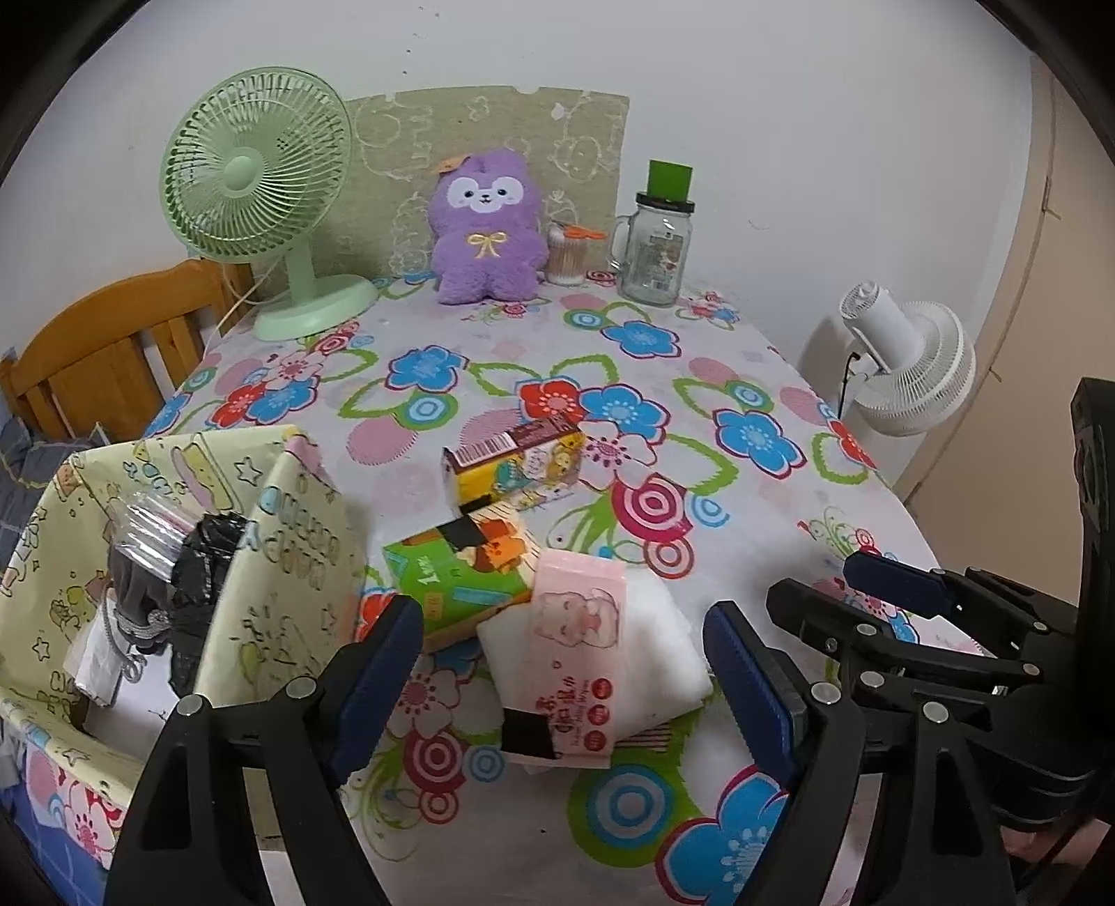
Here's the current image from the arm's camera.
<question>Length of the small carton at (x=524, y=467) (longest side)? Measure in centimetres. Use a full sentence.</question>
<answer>Measured along its longest side, the small carton at (x=524, y=467) is about 8 cm.</answer>
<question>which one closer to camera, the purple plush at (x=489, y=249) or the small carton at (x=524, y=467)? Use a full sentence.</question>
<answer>Between the purple plush at (x=489, y=249) and the small carton at (x=524, y=467), the one closer to the camera is the small carton.</answer>
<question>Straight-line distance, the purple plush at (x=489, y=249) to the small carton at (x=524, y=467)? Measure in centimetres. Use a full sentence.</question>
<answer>The segment joining the purple plush at (x=489, y=249) and the small carton at (x=524, y=467) has a length of 34 cm.</answer>
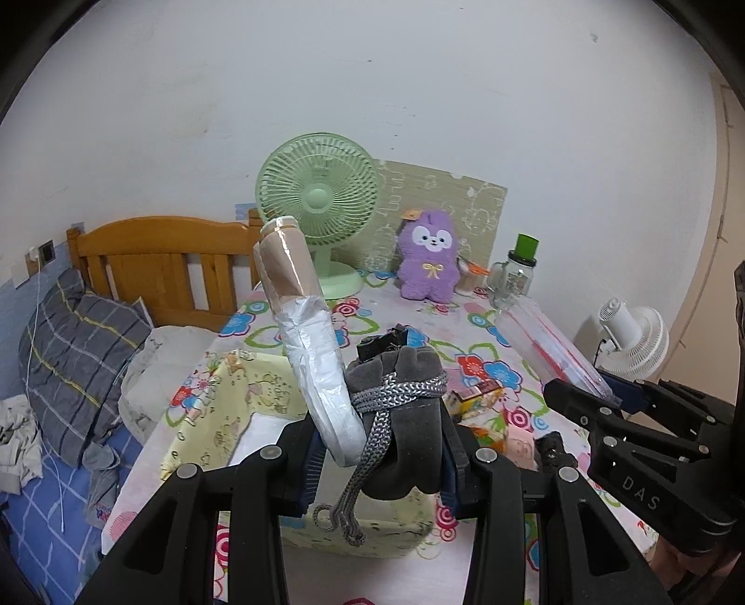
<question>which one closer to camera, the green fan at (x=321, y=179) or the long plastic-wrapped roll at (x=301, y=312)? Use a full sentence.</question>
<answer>Between the green fan at (x=321, y=179) and the long plastic-wrapped roll at (x=301, y=312), the one closer to the camera is the long plastic-wrapped roll.</answer>
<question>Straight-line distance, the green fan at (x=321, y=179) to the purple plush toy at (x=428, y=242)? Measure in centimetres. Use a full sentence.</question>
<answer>The segment joining the green fan at (x=321, y=179) and the purple plush toy at (x=428, y=242) has a length of 28 cm.</answer>
